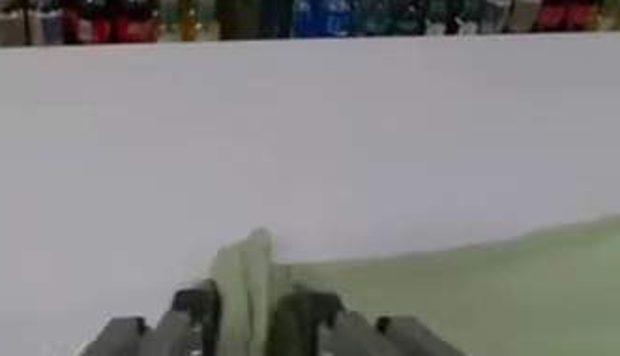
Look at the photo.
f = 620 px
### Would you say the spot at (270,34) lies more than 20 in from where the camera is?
Yes

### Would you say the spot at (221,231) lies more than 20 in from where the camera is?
No

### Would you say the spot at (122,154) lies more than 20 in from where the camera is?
No

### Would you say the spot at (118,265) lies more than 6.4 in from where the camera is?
Yes

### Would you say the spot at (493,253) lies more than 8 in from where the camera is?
Yes

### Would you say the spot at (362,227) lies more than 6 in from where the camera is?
Yes

